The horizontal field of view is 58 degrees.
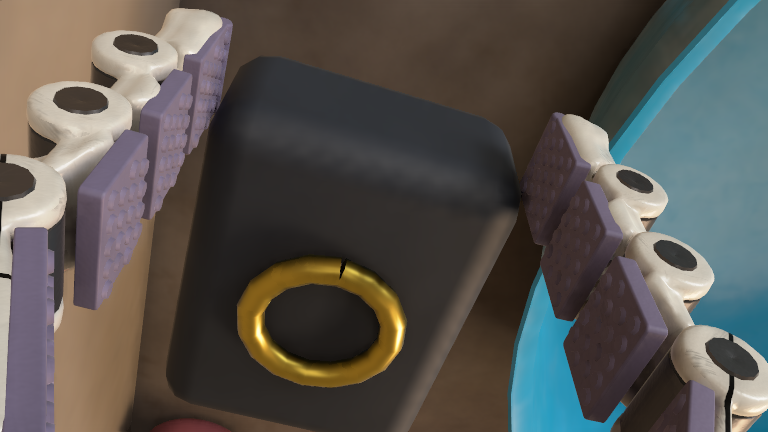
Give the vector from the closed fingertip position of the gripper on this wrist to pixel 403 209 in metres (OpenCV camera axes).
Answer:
(0.005, 0.015, 0.006)

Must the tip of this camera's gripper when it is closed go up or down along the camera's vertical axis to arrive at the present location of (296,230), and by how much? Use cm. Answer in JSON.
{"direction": "down", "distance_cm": 2.0}

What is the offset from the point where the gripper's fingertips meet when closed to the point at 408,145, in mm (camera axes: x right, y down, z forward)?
(6, 0, 7)

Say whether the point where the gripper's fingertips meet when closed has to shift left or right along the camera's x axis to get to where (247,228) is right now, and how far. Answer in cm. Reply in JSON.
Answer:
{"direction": "left", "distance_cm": 3.1}

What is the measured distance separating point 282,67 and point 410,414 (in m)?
0.10

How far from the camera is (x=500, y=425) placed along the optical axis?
68.6cm

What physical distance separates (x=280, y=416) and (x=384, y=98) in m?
0.10

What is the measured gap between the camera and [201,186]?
15.9cm

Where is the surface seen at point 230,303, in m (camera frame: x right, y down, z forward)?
(-0.038, 0.022, 0.173)

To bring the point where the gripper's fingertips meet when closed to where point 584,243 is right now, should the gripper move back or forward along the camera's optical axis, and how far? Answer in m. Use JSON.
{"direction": "back", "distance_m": 0.022}

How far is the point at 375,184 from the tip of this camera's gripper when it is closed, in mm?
10

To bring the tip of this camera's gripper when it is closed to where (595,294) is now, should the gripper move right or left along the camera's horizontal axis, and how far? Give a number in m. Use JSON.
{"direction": "right", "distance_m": 0.037}

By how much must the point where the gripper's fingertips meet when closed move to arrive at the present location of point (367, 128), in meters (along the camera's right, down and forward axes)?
(-0.003, -0.003, 0.006)

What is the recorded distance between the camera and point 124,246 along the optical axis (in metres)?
0.11

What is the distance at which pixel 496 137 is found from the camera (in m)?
0.17

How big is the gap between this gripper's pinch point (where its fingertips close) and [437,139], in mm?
18

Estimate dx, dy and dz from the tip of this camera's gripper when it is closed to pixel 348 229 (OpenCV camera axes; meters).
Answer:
(-0.008, 0.019, 0.010)

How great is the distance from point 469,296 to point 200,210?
0.07m

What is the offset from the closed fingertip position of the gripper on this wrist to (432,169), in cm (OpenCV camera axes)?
(1.1, 0.6, 0.5)

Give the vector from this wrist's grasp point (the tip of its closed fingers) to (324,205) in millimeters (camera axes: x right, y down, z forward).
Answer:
(-13, 14, 6)
